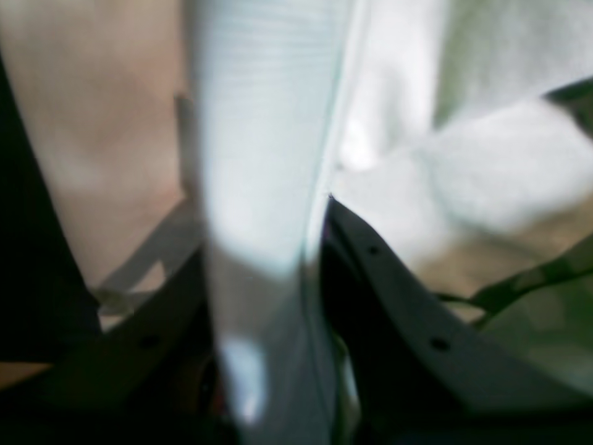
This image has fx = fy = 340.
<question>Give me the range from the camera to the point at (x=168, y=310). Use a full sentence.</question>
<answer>The estimated depth of the point at (x=168, y=310) from the camera is 2.6 in.</answer>
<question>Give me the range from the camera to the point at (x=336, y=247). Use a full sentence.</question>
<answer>The estimated depth of the point at (x=336, y=247) from the camera is 3.3 in.</answer>
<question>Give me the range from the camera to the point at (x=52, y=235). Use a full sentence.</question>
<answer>The estimated depth of the point at (x=52, y=235) from the camera is 5.6 in.</answer>
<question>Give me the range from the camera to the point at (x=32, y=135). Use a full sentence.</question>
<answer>The estimated depth of the point at (x=32, y=135) from the camera is 4.6 in.</answer>
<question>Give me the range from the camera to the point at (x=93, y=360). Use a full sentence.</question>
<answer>The estimated depth of the point at (x=93, y=360) from the camera is 2.1 in.</answer>
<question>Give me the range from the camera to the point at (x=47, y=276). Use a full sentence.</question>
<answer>The estimated depth of the point at (x=47, y=276) from the camera is 6.2 in.</answer>
